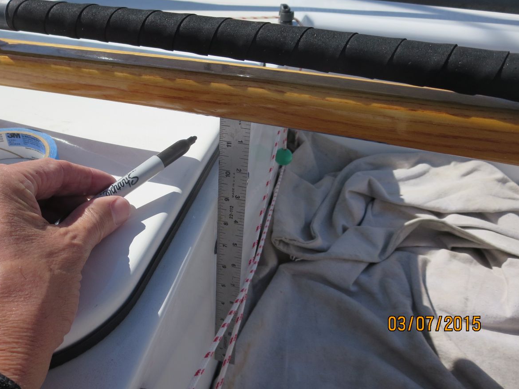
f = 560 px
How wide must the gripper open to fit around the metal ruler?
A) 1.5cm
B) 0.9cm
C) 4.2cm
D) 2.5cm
D

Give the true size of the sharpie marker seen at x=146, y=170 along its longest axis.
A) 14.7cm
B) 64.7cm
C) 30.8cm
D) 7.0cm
A

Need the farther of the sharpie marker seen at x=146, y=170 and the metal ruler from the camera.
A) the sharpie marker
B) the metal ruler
B

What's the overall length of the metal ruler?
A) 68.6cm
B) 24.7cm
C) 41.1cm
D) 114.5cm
B

